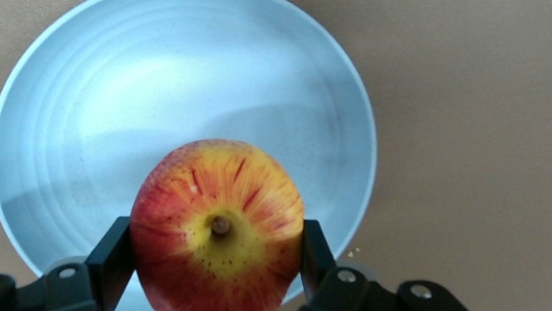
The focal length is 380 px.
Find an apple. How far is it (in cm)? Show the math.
Position in the image: (217, 223)
Edge pixels: (130, 235), (300, 235)
Apparent span = 300 - 130 = 170 px
Physical span ≈ 6.2 cm
Distance from the camera = focal length · physical span / apparent span = 380 · 6.2 / 170 = 13.9 cm
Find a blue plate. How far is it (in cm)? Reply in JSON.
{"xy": [161, 64], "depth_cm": 20.4}
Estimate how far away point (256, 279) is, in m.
0.132
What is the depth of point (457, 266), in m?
0.269
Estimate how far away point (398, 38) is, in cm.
22.1
